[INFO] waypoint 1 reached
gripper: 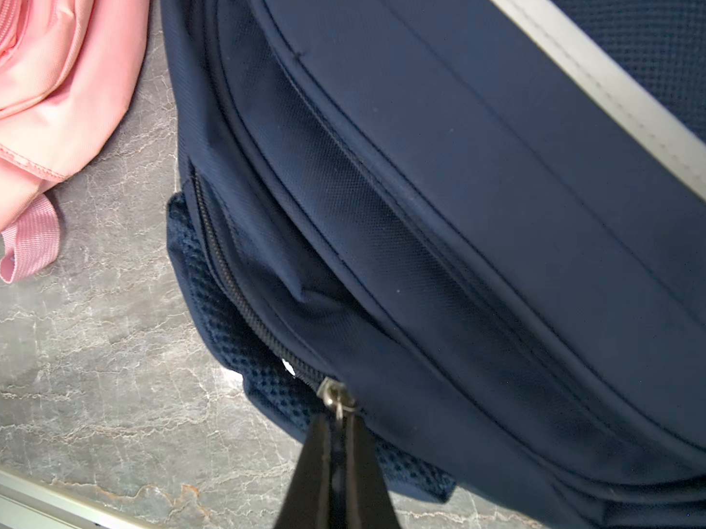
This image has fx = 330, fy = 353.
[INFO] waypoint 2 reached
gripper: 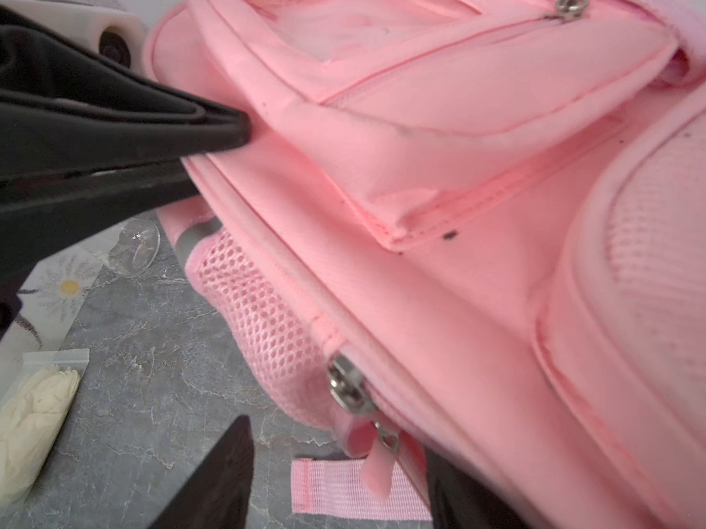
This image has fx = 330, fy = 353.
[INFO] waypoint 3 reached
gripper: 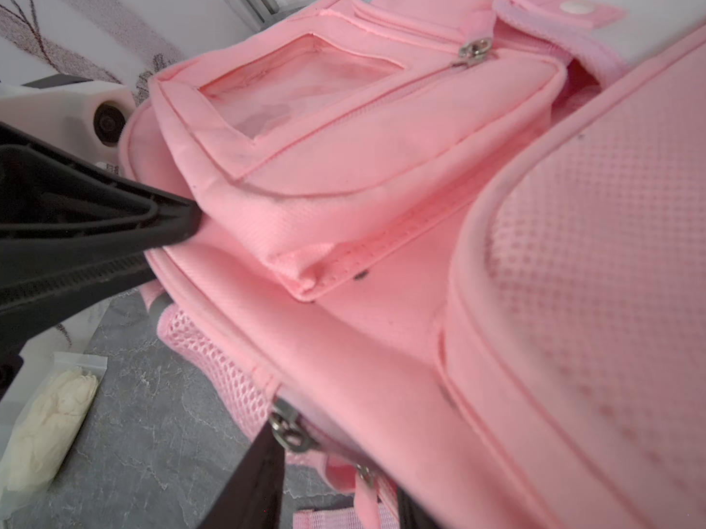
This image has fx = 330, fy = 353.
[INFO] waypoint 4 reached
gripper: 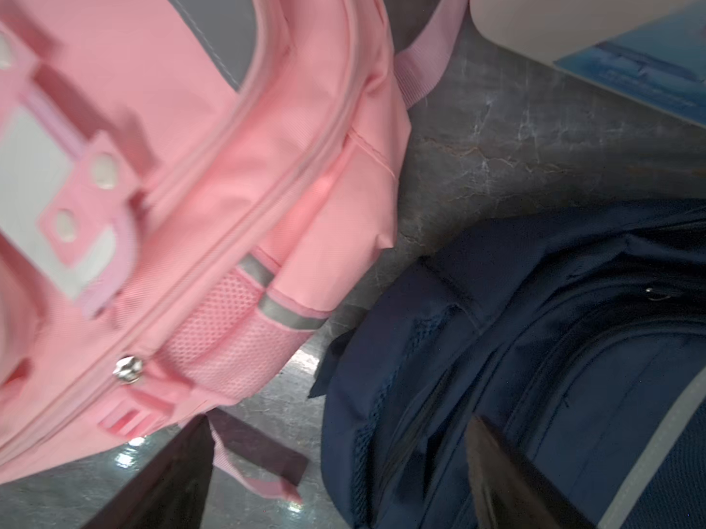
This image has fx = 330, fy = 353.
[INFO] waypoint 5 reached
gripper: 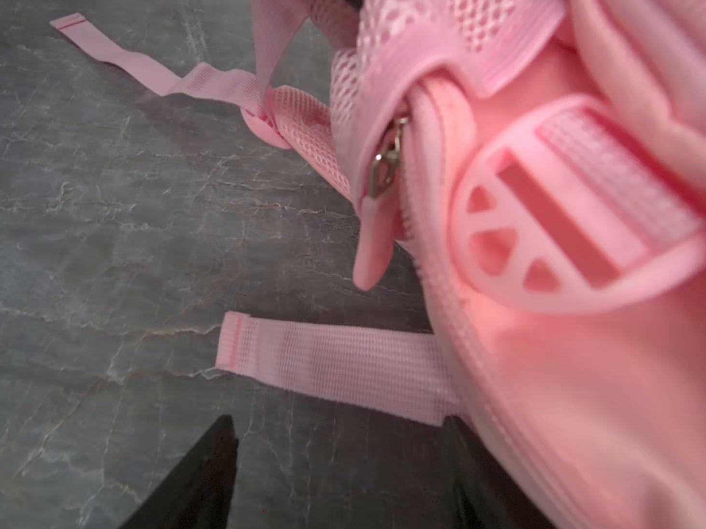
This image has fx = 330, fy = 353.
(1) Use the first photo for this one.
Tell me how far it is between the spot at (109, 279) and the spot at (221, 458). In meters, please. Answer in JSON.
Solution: {"value_m": 0.142}
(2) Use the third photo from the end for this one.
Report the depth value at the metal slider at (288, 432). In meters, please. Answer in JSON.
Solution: {"value_m": 0.080}
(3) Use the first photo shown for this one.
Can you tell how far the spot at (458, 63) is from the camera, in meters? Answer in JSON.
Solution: {"value_m": 0.091}
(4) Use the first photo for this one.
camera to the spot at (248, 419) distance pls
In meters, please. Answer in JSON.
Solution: {"value_m": 0.205}
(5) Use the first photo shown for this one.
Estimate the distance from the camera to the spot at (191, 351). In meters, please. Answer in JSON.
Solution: {"value_m": 0.212}
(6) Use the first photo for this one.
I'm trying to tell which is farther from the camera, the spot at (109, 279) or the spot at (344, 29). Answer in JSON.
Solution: {"value": "spot at (109, 279)"}
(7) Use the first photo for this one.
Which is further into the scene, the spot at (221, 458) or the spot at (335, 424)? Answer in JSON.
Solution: {"value": "spot at (221, 458)"}
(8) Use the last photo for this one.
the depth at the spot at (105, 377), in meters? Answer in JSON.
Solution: {"value_m": 0.153}
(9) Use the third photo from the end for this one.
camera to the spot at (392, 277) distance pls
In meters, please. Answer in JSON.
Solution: {"value_m": 0.093}
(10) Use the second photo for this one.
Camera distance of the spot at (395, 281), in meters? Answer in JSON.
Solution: {"value_m": 0.080}
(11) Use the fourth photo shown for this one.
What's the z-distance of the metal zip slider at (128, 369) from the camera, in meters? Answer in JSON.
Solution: {"value_m": 0.147}
